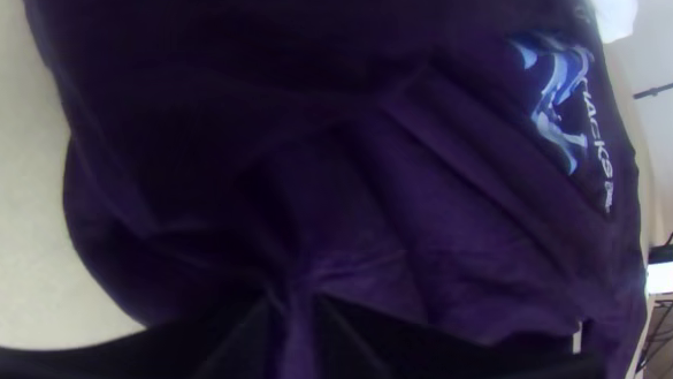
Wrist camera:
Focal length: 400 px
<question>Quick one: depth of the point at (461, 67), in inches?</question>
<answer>8.0</answer>
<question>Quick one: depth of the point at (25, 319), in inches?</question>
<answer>3.3</answer>
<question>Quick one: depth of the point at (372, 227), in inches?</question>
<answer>6.1</answer>
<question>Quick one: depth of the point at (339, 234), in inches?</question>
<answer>5.8</answer>
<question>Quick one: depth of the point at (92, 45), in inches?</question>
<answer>4.3</answer>
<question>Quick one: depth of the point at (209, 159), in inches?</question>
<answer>5.0</answer>
